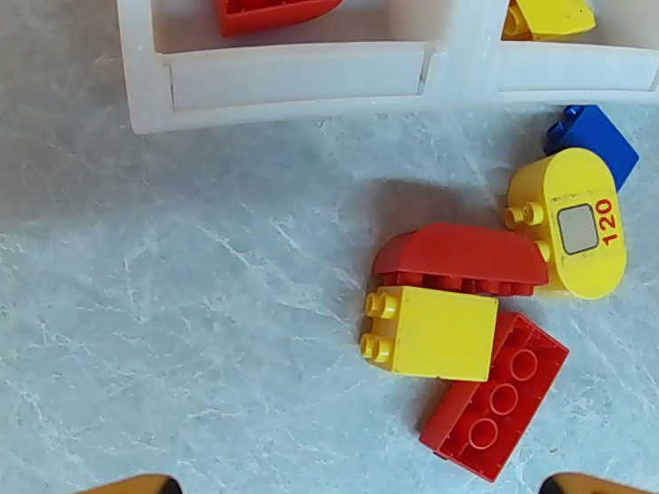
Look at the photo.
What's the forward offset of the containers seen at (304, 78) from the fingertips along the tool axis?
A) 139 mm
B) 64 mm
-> A) 139 mm
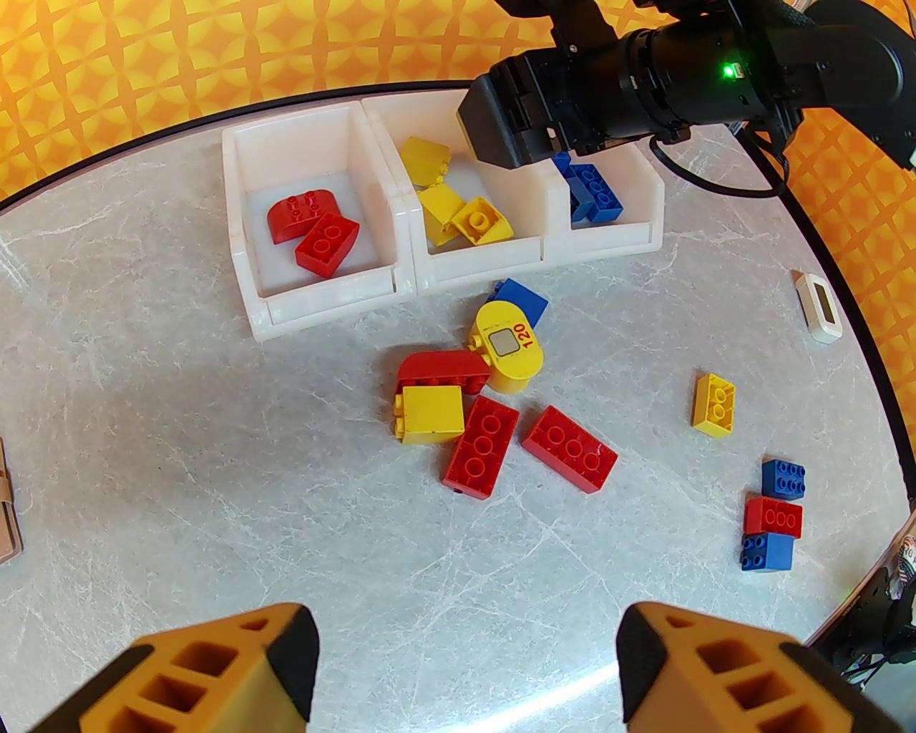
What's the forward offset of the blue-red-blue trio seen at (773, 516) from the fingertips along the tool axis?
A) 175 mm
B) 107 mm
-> A) 175 mm
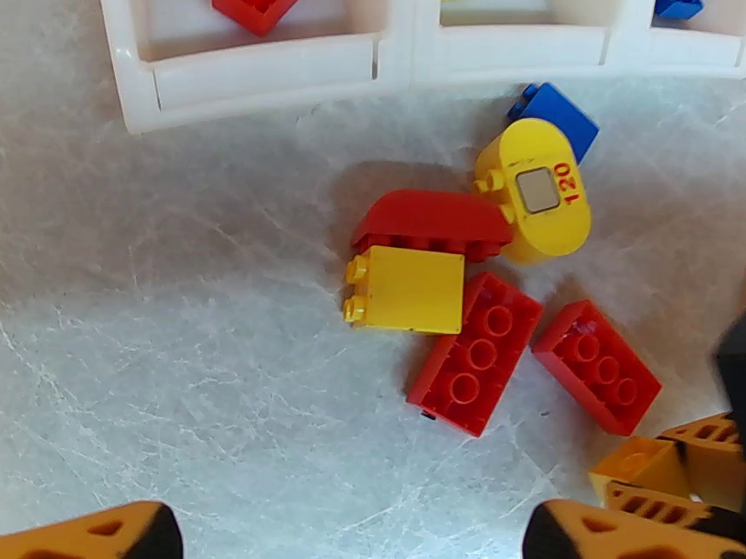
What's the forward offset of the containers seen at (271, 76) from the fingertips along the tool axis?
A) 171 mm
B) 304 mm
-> A) 171 mm
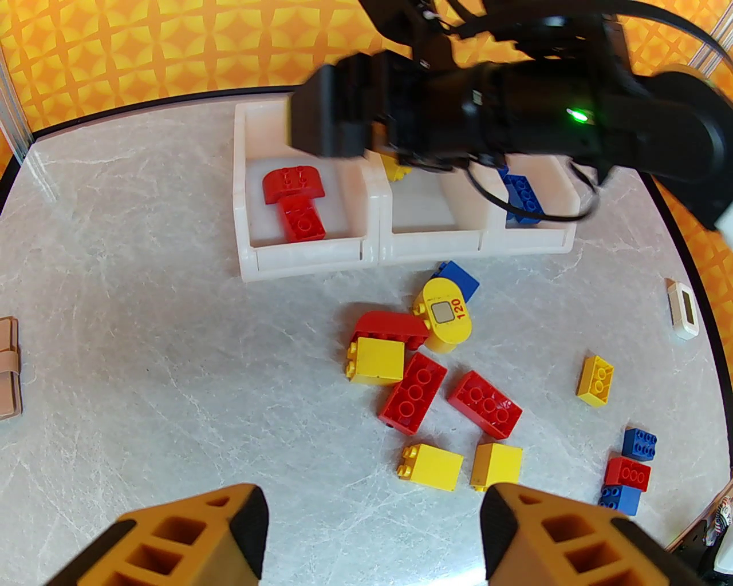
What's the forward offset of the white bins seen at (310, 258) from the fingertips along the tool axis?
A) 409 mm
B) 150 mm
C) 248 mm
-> C) 248 mm
